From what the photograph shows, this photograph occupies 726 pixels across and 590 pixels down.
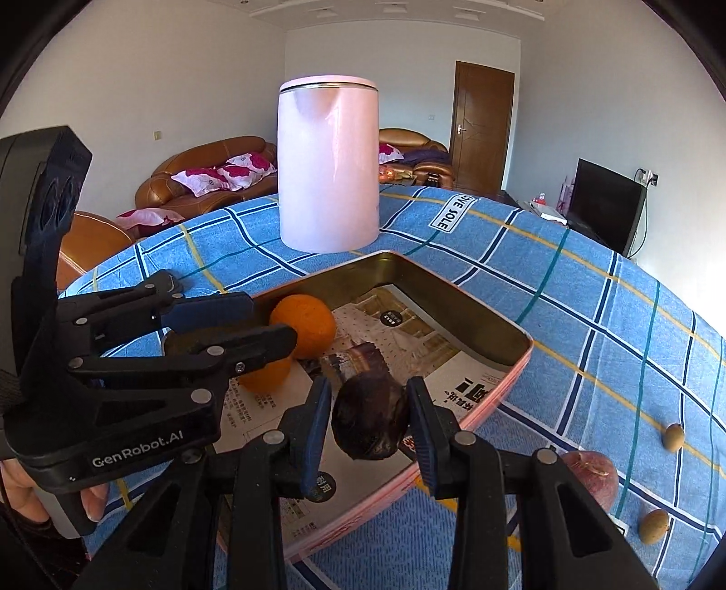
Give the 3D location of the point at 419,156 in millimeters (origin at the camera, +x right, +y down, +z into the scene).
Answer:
(641, -1892, 2971)

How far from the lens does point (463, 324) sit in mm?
204

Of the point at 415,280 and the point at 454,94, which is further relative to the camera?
the point at 454,94

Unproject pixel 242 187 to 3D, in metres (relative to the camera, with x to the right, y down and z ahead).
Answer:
(-1.046, -1.065, 2.033)

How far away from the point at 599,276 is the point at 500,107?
4.249m

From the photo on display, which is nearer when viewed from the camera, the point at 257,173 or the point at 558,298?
the point at 558,298

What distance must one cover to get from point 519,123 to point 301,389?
4.332 metres

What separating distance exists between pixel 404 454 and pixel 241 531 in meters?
0.116

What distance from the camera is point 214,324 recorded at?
14.3cm

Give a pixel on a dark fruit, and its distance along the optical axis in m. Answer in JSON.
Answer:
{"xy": [370, 420], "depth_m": 0.094}

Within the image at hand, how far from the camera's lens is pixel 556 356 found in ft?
0.655

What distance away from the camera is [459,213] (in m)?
0.354

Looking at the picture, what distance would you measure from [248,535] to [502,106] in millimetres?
4570

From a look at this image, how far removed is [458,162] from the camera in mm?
3542

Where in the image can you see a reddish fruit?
(590, 472)

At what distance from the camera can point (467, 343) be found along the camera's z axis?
208 mm

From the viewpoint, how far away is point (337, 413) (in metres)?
0.104

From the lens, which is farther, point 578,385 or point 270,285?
point 270,285

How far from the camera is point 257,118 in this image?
288.6cm
